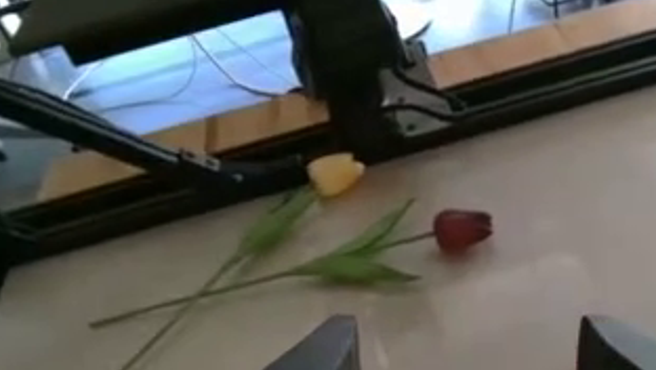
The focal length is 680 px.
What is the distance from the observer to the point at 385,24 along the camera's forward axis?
0.57 meters

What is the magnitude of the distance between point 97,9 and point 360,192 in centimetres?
57.3

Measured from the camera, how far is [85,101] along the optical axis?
2989 millimetres

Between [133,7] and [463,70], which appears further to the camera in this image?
[133,7]

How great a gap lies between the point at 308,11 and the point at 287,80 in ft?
6.71

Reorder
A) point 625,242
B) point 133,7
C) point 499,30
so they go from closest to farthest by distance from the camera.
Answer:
point 625,242 < point 133,7 < point 499,30

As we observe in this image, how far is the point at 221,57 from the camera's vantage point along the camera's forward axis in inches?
116.99

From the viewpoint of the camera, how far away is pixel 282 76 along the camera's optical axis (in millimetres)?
2678

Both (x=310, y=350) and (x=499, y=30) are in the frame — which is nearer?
(x=310, y=350)

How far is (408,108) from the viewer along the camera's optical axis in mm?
632

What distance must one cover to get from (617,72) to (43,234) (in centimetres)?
57.3

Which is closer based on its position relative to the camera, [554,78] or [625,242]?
[625,242]

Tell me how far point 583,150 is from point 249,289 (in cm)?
31.1

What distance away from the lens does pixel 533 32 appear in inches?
29.57

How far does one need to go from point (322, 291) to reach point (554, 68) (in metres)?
0.34

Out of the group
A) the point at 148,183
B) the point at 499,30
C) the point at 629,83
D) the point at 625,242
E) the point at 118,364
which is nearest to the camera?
the point at 625,242

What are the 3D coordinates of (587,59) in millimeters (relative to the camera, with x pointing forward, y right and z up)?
(669, 263, 127)

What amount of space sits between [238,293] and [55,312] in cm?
16.8

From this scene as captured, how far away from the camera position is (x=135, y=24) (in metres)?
0.97

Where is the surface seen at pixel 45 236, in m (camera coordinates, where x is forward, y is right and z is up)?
(0.677, -0.263, -0.050)

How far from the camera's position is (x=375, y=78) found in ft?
2.02

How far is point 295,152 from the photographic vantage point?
69.7 centimetres

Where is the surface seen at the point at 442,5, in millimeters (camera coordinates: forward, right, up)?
(2897, 493, 761)
